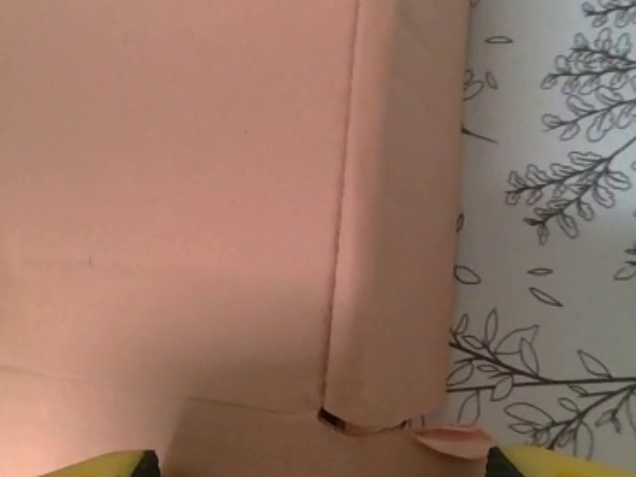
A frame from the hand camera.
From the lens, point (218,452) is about 96 mm away.
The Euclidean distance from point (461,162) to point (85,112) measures 68 mm.
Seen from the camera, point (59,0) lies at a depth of 126 mm.
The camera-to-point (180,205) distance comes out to 106 mm.
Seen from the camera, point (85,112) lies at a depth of 118 mm.
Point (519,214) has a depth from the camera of 119 mm.
